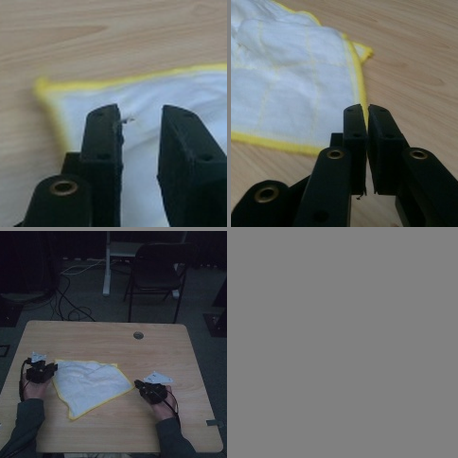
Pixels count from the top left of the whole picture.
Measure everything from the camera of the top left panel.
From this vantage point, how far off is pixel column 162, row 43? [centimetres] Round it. 22 cm.
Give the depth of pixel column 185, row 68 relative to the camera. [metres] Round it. 0.21 m.
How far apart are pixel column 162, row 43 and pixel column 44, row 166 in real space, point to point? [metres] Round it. 0.11 m.
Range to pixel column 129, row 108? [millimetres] 179 mm.
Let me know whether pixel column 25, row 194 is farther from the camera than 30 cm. No.
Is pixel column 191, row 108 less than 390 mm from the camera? Yes.
